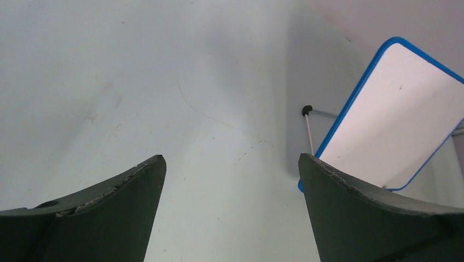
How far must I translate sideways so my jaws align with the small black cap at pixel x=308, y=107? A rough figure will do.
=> Approximately 0.13 metres to the right.
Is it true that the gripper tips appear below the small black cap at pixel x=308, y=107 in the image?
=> Yes.
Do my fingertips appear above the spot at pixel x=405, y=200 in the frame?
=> Yes.
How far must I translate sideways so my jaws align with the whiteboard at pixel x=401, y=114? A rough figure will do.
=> Approximately 0.23 metres to the right.
